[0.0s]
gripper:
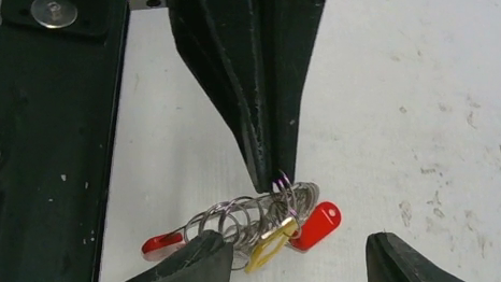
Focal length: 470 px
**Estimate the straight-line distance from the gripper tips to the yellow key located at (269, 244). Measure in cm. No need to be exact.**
6 cm

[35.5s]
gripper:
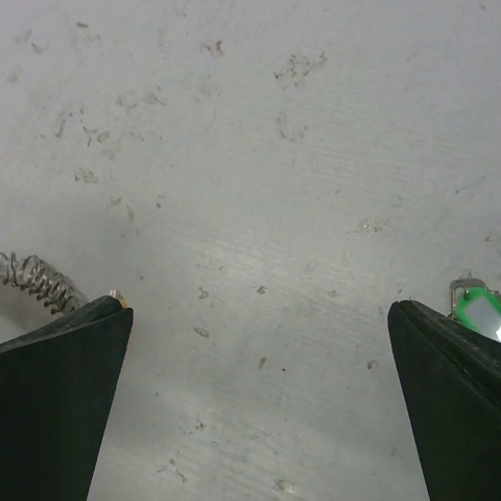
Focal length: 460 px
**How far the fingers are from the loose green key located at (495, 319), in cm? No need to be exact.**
16 cm

